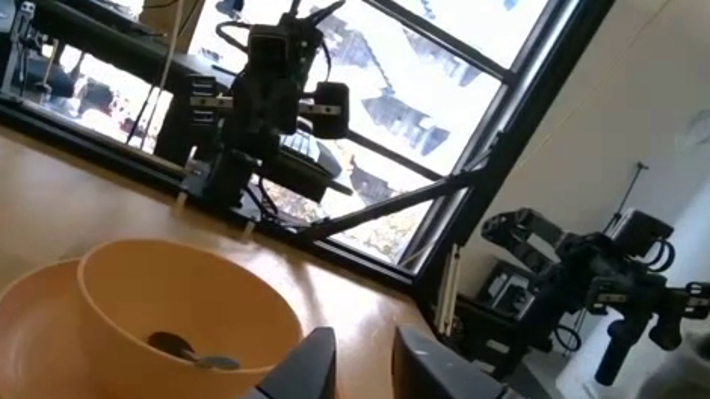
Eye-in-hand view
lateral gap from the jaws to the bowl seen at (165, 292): left: 128mm
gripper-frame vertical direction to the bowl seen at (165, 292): down
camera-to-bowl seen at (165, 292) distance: 379mm
